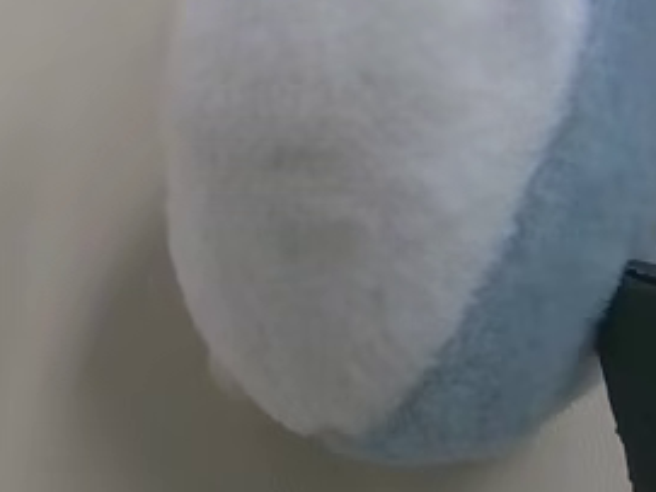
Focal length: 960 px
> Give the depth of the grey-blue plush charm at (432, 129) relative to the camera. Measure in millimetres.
roughly 89 mm
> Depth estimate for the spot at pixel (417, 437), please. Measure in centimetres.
roughly 10 cm
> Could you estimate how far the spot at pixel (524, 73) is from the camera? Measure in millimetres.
roughly 88 mm
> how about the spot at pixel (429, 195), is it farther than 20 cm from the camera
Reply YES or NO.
NO
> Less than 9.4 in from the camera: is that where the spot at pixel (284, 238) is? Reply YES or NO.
YES
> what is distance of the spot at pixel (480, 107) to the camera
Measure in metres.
roughly 0.09 m
